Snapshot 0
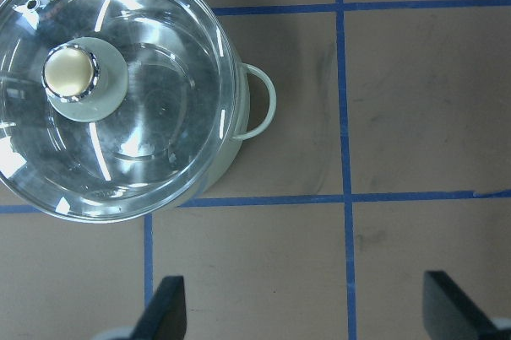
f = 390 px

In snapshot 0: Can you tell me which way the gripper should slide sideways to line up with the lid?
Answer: left
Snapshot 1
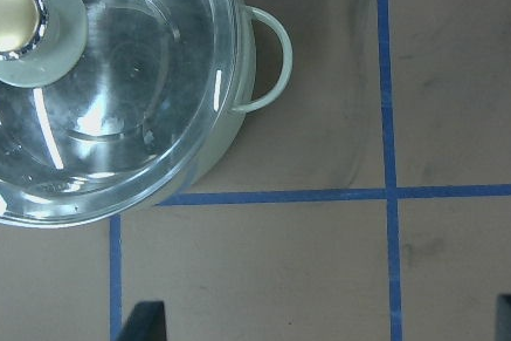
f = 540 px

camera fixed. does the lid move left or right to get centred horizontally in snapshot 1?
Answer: right
